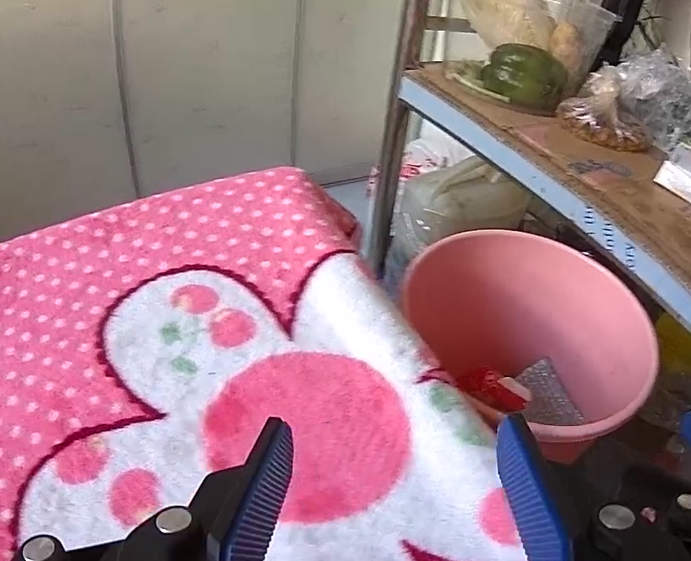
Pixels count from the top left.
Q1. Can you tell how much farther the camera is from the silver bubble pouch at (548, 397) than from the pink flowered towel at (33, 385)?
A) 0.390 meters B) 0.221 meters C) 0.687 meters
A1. B

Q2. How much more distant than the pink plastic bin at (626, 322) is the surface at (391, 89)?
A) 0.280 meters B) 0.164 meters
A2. A

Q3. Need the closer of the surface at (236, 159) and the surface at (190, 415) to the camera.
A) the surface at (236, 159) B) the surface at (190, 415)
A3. B

